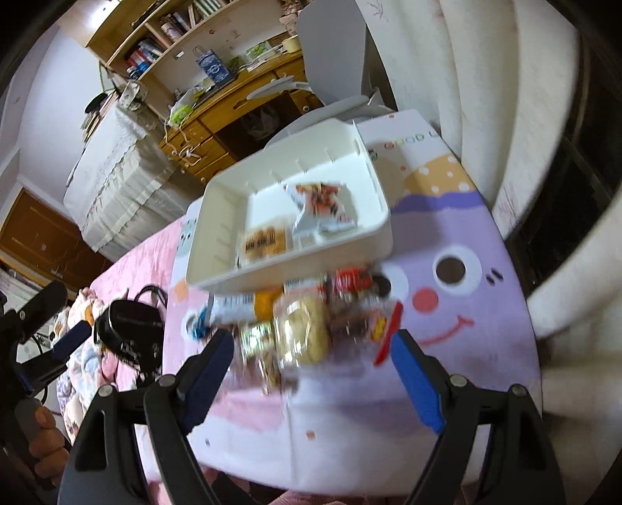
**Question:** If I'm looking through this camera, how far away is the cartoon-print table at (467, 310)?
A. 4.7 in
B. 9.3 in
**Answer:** B

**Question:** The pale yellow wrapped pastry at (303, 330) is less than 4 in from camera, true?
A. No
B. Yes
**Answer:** A

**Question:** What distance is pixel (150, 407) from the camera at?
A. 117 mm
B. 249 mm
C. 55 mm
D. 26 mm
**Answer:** C

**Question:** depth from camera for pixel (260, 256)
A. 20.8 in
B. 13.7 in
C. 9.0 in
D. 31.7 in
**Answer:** B

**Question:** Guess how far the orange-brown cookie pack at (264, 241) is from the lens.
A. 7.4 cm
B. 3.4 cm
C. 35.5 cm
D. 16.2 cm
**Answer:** C

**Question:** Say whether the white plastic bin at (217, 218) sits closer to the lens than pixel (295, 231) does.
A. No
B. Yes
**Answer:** A

